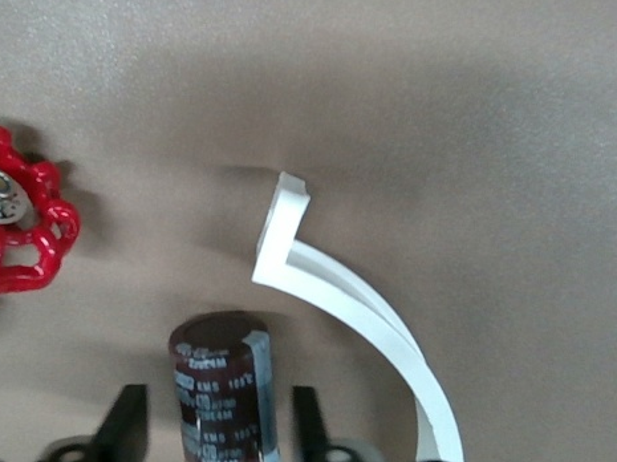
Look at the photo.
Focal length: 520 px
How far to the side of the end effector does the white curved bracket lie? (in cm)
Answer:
right by 2 cm
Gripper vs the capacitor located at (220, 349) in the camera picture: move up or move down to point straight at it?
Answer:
up
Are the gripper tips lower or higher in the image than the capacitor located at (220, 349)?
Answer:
lower
